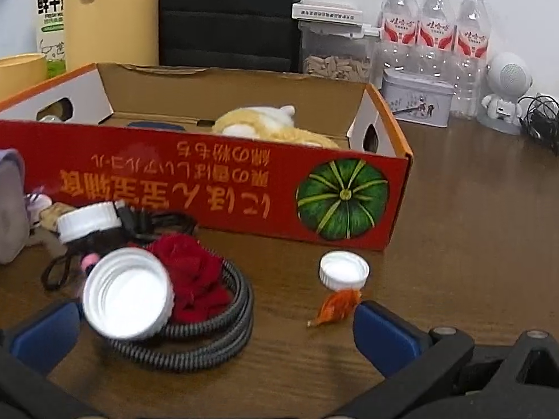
Estimate the large white cap near x=129, y=294's real width, not how big it looks in the image. [centimetres] Roughly 4.1 cm
So which is further, the small white cap near x=344, y=269 or the large white cap near x=129, y=294? The small white cap
how far away is the orange scrap from the camera in this shot
[centimetres] Roughly 21.4 cm
